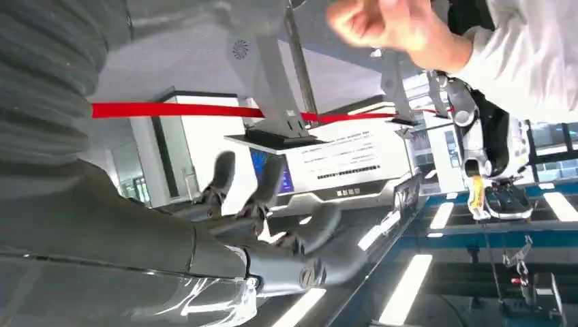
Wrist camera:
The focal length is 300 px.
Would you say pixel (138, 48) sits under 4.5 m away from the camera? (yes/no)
Yes.

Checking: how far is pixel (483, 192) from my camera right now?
1.76 m.

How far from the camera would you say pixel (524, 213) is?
1.76 m.

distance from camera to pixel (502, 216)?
1.81 m.

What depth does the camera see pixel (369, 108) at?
7.06 m.

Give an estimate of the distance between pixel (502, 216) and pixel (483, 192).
0.22 m.

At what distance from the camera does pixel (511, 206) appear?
1.79 m.

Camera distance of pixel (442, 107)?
5.64 m.

